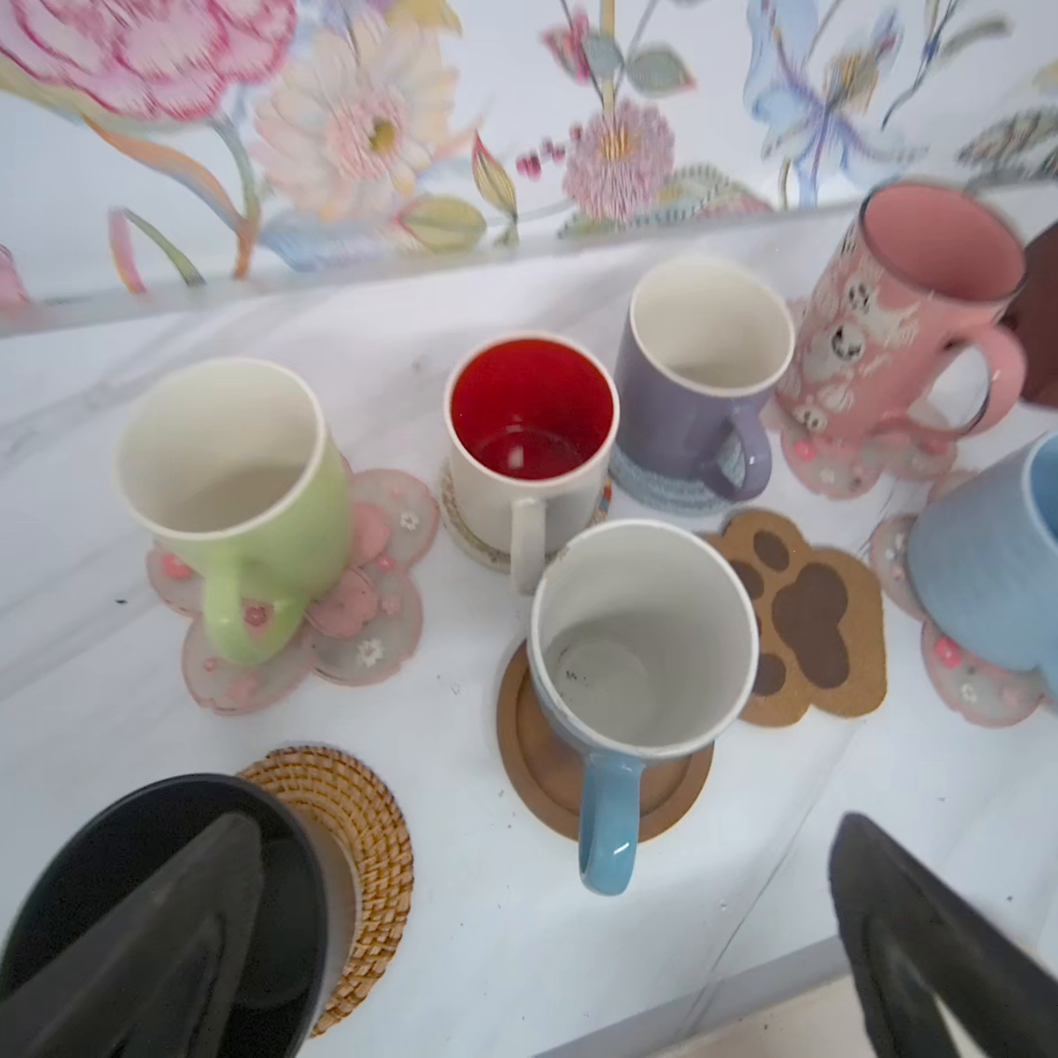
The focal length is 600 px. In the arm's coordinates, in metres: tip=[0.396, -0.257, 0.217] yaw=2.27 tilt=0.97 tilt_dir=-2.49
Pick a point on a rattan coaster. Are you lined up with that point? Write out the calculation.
Rattan coaster: at (319, 780)
Where the gripper would land if lowered straight down: (509, 862)
Offset right in the picture ≈ -0.091 m
Offset up in the picture ≈ 0.033 m
Picture right, in the arm's axes = (cos(yaw), sin(yaw)) = (cos(2.27), sin(2.27)) = (-0.644, 0.765)
Picture up, in the arm's axes = (-sin(yaw), cos(yaw)) = (-0.765, -0.644)
Move = offset right * picture right + offset up * picture up = -0.091 * (-0.644, 0.765) + 0.033 * (-0.765, -0.644) = (0.033, -0.091) m
New position = tip + move = (0.396, -0.257) + (0.033, -0.091) = (0.429, -0.348) m
Length of the move = sqrt(0.033^2 + (-0.091)^2) = 0.097 m
Lined up (within 0.02 m)? 0.097 >= 0.02, so no
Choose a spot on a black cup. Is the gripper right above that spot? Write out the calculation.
Black cup: at (125, 843)
Where the gripper would land if lowered straight down: (509, 862)
Offset right in the picture ≈ -0.124 m
Offset up in the picture ≈ 0.006 m
Picture right, in the arm's axes = (cos(yaw), sin(yaw)) = (cos(2.27), sin(2.27)) = (-0.644, 0.765)
Picture up, in the arm's axes = (-sin(yaw), cos(yaw)) = (-0.765, -0.644)
Move = offset right * picture right + offset up * picture up = -0.124 * (-0.644, 0.765) + 0.006 * (-0.765, -0.644) = (0.075, -0.099) m
New position = tip + move = (0.396, -0.257) + (0.075, -0.099) = (0.471, -0.356) m
Length of the move = sqrt(0.075^2 + (-0.099)^2) = 0.124 m
Lined up (within 0.02 m)? 0.124 >= 0.02, so no
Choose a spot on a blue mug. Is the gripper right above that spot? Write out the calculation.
Blue mug: at (1054, 560)
Where the gripper would land if lowered straight down: (509, 862)
Offset right in the picture ≈ 0.243 m
Offset up in the picture ≈ 0.109 m
Picture right, in the arm's axes = (cos(yaw), sin(yaw)) = (cos(2.27), sin(2.27)) = (-0.644, 0.765)
Picture up, in the arm's axes = (-sin(yaw), cos(yaw)) = (-0.765, -0.644)
Move = offset right * picture right + offset up * picture up = 0.243 * (-0.644, 0.765) + 0.109 * (-0.765, -0.644) = (-0.240, 0.116) m
New position = tip + move = (0.396, -0.257) + (-0.240, 0.116) = (0.156, -0.141) m
Length of the move = sqrt((-0.240)^2 + 0.116^2) = 0.267 m
Lined up (within 0.02 m)? 0.267 >= 0.02, so no
